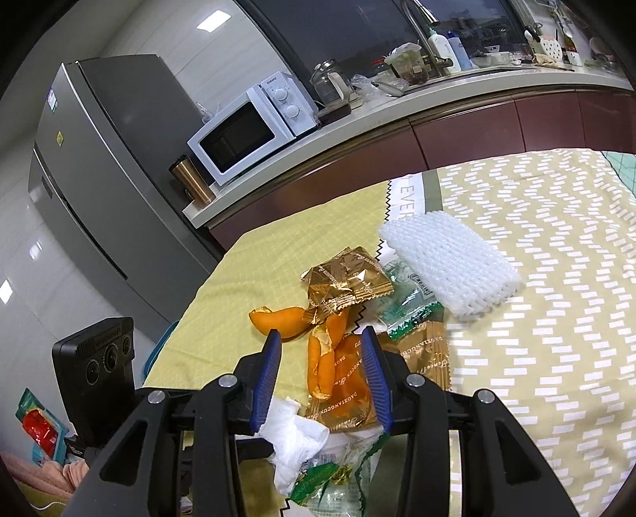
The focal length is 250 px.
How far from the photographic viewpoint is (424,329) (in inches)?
5.86

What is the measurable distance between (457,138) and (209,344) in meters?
0.711

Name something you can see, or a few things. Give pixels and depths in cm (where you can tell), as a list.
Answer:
- gold wrapper (429, 358): 12.7 cm
- clear green-printed packet (402, 302)
- grey fridge (99, 159)
- peel (322, 366): 17.8 cm
- tissue (294, 434): 13.5 cm
- white foam fruit net (449, 263)

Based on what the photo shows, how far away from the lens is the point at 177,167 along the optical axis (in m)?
0.668

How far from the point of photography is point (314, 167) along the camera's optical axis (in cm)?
61.7

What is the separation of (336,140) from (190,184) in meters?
0.514

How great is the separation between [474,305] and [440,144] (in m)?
0.570

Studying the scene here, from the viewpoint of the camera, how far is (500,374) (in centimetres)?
11.0

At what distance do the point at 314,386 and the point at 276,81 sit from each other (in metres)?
0.853

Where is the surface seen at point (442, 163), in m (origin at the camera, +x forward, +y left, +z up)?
(0.549, -0.331, 0.302)

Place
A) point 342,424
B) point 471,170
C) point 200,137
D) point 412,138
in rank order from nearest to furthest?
1. point 342,424
2. point 471,170
3. point 412,138
4. point 200,137

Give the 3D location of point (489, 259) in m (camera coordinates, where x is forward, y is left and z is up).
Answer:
(0.146, -0.123, 0.011)

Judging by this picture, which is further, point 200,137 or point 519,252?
point 200,137

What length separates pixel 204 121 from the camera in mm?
850

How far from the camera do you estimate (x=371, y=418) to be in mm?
131

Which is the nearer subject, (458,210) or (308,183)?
(458,210)

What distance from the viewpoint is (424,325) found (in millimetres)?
152

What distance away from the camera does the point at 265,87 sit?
61.8 centimetres
